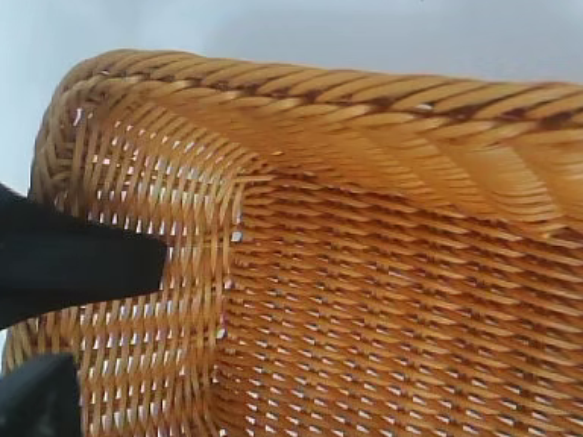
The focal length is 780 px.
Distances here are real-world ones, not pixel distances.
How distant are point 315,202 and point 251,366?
8.6cm

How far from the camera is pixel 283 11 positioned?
17.11 inches

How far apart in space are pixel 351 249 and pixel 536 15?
0.441 ft

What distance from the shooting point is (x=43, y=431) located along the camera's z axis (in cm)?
11.0

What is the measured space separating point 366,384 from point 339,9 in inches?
7.63

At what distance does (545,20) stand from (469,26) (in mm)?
37

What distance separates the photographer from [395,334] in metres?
0.35

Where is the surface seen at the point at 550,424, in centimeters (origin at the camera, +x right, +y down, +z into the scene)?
(10.1, 8.1, 29.9)

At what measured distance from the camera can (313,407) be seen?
1.216ft

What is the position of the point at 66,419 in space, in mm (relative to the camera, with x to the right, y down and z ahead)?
(-33, 29, 118)

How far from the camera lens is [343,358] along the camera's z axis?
0.36 metres

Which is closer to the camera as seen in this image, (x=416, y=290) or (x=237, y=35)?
(x=416, y=290)

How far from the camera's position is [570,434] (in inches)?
11.58

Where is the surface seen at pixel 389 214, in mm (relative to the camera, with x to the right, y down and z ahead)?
(45, -2, 358)

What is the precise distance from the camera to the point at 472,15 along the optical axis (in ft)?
1.17

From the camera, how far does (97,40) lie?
54.4 centimetres

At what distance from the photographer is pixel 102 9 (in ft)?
1.79

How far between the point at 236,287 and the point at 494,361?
0.13m

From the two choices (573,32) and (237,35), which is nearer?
(573,32)
